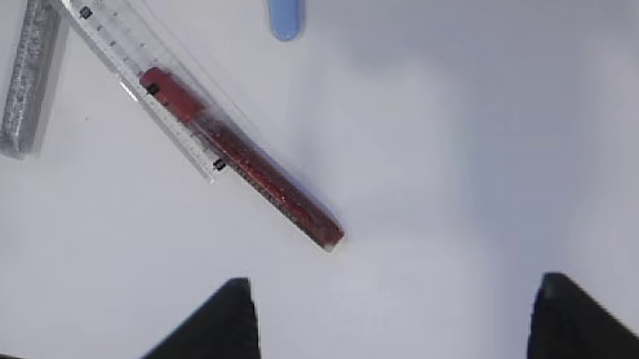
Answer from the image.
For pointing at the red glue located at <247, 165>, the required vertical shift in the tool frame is down.
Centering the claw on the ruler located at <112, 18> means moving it 13.9 cm left and 0.4 cm up.
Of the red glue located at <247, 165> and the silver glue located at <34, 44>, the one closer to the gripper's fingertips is the red glue.
